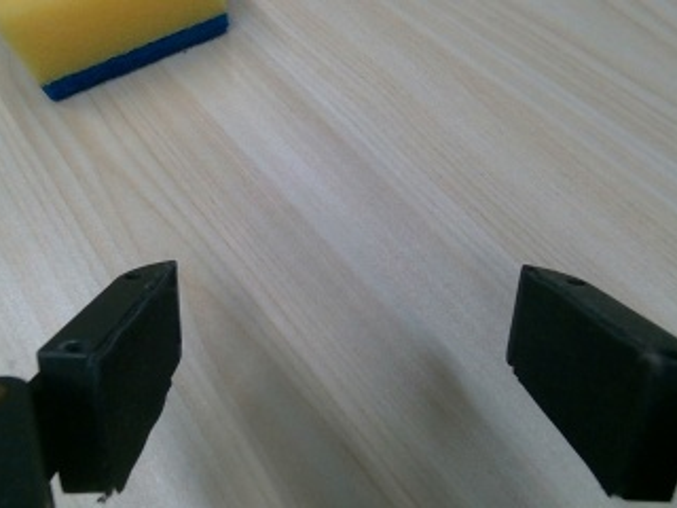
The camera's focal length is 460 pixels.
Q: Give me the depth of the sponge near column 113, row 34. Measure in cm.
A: 14.2 cm
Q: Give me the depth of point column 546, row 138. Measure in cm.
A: 15.2 cm
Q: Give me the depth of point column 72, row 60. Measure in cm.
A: 14.1 cm
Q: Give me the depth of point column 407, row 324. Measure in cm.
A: 12.7 cm
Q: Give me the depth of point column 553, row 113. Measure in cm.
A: 15.6 cm
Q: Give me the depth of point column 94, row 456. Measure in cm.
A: 6.0 cm
